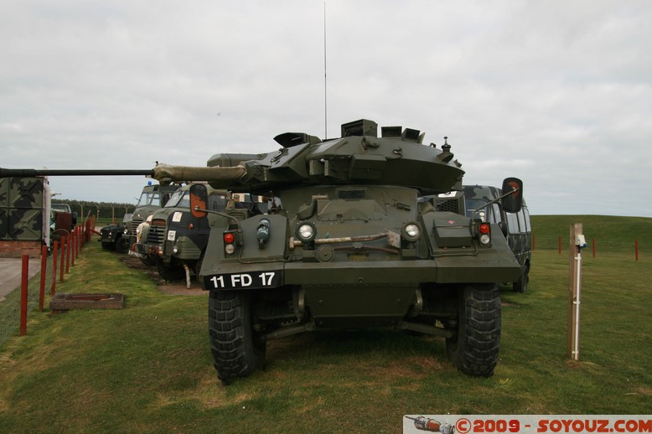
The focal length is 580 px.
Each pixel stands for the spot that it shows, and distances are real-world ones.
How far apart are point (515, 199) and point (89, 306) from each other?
7.55 m

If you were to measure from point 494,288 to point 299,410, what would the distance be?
209 cm

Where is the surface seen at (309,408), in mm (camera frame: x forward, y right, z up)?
(4758, -135, -1584)

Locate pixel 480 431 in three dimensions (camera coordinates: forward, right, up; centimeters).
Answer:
(430, 116, -160)

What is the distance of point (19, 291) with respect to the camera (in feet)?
37.2

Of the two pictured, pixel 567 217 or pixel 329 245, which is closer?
pixel 329 245

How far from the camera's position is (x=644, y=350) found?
7074 mm

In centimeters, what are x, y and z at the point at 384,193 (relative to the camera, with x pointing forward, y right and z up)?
(662, 67, 26)

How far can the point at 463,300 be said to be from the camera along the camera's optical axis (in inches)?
212

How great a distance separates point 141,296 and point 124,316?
240 cm

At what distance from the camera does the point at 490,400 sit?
4.85 meters

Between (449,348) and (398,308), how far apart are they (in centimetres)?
109

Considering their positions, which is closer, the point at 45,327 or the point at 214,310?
the point at 214,310

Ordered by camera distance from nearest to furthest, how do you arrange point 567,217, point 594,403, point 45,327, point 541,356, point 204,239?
point 594,403
point 541,356
point 45,327
point 204,239
point 567,217

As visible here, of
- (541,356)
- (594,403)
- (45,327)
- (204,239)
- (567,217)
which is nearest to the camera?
(594,403)

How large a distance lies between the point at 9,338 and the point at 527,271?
10.8 metres

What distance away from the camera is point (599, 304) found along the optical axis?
1100 centimetres

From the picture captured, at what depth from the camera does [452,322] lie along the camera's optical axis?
18.6 feet

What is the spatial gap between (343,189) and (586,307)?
6515mm

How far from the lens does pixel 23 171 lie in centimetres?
557

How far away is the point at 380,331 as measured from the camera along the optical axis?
25.0ft

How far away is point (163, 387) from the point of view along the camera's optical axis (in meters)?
5.58

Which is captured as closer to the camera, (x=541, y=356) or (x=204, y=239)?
(x=541, y=356)
